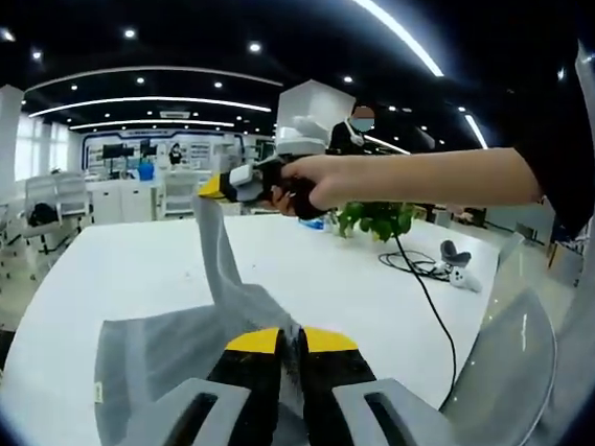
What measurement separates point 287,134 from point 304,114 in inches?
139.85

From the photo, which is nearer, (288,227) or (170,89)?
(288,227)

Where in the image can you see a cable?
(424, 287)

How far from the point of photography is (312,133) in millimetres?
277

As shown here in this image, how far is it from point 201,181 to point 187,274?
2396mm

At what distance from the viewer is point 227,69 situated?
307.4 centimetres

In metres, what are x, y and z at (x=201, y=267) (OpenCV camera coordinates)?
(-0.278, 0.128, 0.589)

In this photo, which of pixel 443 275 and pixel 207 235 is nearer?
pixel 207 235

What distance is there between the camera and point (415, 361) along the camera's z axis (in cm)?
31.0

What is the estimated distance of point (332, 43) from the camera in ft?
7.539

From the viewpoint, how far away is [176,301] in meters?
0.420

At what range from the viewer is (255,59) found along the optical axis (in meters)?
2.801

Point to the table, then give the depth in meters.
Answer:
(130, 277), 0.459 meters

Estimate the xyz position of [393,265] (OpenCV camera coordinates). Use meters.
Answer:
(0.354, 0.157, 0.753)

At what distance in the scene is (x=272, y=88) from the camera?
4.044 metres

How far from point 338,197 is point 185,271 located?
1.653 feet

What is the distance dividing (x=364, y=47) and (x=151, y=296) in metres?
3.437

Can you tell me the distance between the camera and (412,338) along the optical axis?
37.5 cm

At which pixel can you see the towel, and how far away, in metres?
(182, 339), 0.314 metres

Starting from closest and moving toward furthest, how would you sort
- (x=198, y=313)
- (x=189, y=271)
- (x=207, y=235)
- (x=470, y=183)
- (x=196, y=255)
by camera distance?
(x=470, y=183) → (x=207, y=235) → (x=198, y=313) → (x=189, y=271) → (x=196, y=255)
